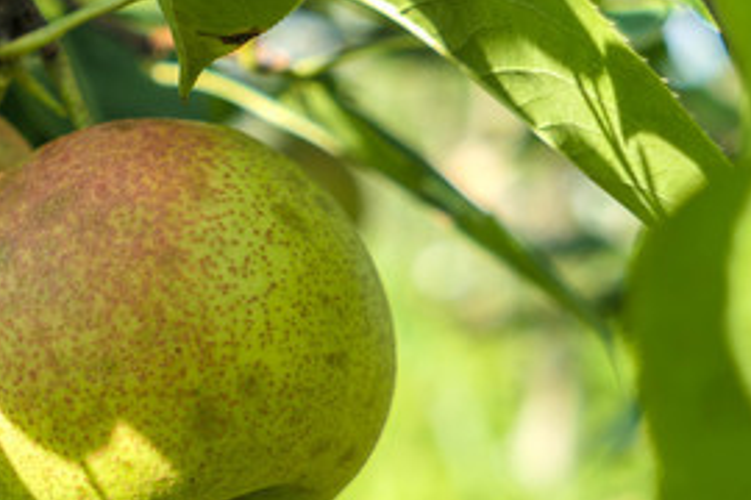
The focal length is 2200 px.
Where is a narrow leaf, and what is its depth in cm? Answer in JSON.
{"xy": [404, 173], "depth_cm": 42.1}
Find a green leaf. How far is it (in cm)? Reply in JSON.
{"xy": [527, 43], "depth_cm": 31.1}
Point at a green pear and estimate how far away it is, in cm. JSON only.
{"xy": [159, 343], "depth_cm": 32.0}
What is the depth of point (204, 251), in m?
0.325
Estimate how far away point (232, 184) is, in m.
0.334
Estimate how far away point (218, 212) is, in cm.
32.9
